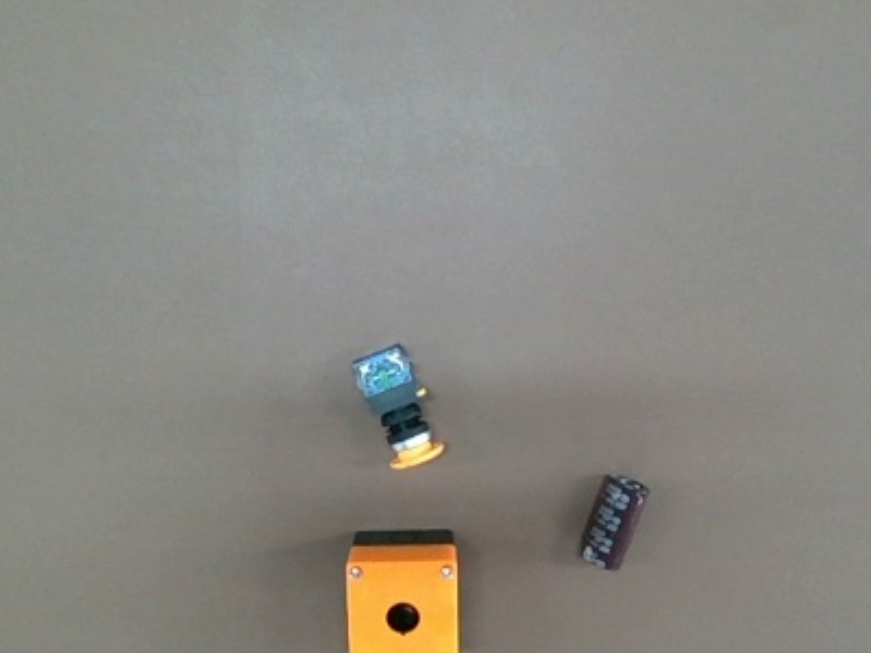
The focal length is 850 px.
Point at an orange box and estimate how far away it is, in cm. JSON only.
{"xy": [403, 571], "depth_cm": 54.4}
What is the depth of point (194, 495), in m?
0.59
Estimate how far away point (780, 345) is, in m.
0.58
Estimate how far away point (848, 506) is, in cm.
60.4
